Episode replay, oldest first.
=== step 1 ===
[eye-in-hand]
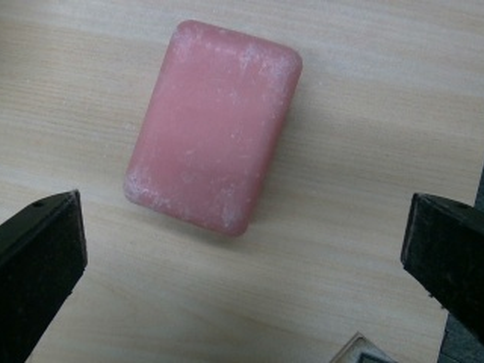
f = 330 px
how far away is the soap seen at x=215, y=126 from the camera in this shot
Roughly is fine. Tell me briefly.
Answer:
Looks like 13 centimetres.
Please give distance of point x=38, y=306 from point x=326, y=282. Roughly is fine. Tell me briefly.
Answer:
My estimate is 12 centimetres.
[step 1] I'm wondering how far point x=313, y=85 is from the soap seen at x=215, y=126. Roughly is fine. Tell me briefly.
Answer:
Roughly 6 centimetres in a straight line.
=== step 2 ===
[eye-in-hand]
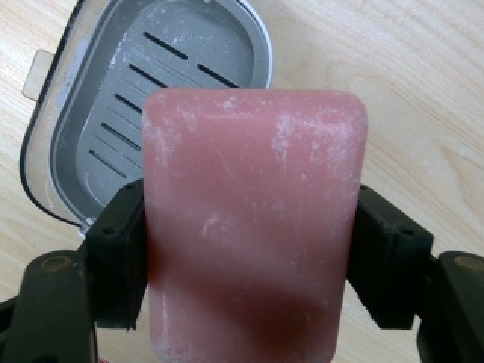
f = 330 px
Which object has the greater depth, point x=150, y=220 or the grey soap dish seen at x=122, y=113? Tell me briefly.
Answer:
The grey soap dish seen at x=122, y=113 sits farther back.
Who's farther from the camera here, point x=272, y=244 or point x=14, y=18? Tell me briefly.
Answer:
Point x=14, y=18 lies farther out.
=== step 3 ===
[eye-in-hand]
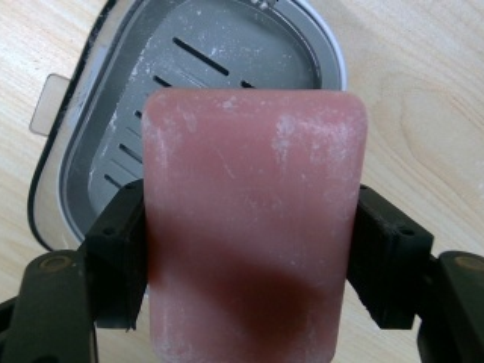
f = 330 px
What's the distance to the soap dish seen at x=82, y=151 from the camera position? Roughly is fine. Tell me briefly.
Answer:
Somewhere near 14 centimetres.
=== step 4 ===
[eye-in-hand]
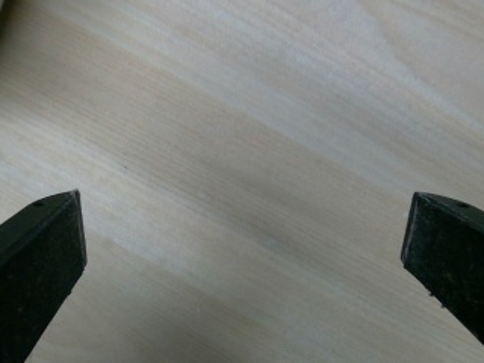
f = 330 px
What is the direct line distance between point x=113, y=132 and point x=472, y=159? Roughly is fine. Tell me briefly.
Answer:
Best guess: 16 centimetres.
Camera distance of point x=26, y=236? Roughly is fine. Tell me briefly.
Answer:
Its depth is about 6 centimetres.
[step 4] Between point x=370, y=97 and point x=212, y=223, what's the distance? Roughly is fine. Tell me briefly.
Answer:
Approximately 9 centimetres.
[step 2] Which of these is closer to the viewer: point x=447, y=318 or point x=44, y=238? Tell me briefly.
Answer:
Point x=447, y=318 is nearer.
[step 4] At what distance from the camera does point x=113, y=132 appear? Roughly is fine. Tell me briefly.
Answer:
15 centimetres from the camera.
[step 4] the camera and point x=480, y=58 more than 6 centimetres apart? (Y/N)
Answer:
Y
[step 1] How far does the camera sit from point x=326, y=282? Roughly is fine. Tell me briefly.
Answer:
Estimated at 15 centimetres.
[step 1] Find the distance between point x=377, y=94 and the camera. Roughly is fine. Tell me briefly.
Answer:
Roughly 15 centimetres from the viewpoint.
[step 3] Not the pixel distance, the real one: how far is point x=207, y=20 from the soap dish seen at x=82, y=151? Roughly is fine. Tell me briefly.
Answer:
Around 7 centimetres, point to point.
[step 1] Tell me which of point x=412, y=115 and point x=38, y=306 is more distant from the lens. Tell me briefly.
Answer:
The farther one is point x=412, y=115.
